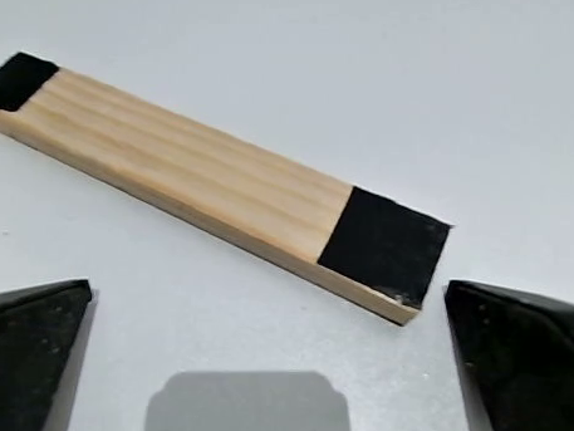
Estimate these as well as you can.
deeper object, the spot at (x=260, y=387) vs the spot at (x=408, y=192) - the spot at (x=408, y=192)
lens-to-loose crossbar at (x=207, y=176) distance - 0.11 meters
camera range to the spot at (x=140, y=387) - 0.09 meters
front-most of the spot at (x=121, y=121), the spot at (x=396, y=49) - the spot at (x=121, y=121)
